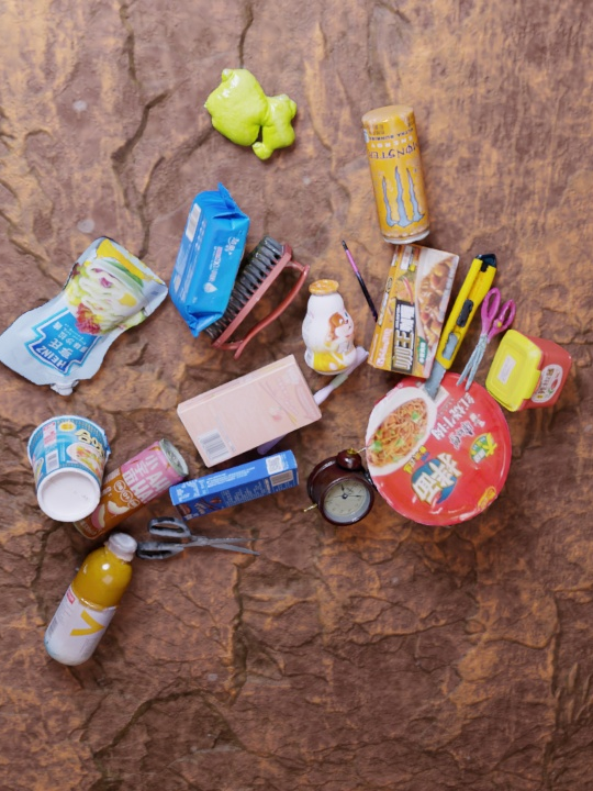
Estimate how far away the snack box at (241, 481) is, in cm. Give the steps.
Edges: (173, 504), (297, 464)
Physical size across the line of sight: about 16.4 cm
Apparent size = sqrt((297 - 173)^2 + (504 - 464)^2) = 130 px
Focal length: about 1010 px
Depth = focal length * physical size / apparent size = 1010 * 16.4 / 130 = 127.4 cm
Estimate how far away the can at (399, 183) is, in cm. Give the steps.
Edges: (386, 105), (409, 242)
Physical size across the line of sight: about 15.6 cm
Apparent size = sqrt((409 - 386)^2 + (242 - 105)^2) = 139 px
Depth = focal length * physical size / apparent size = 1010 * 15.6 / 139 = 113.4 cm
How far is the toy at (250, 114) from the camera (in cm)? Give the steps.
Edges: (213, 90), (294, 141)
Physical size across the line of sight: about 10.3 cm
Apparent size = sqrt((294 - 213)^2 + (141 - 90)^2) = 96 px
Depth = focal length * physical size / apparent size = 1010 * 10.3 / 96 = 108.4 cm
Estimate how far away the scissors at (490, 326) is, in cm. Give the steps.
Edges: (498, 289), (466, 389)
Physical size across the line of sight: about 12.9 cm
Apparent size = sqrt((498 - 466)^2 + (389 - 289)^2) = 105 px
Depth = focal length * physical size / apparent size = 1010 * 12.9 / 105 = 124.1 cm
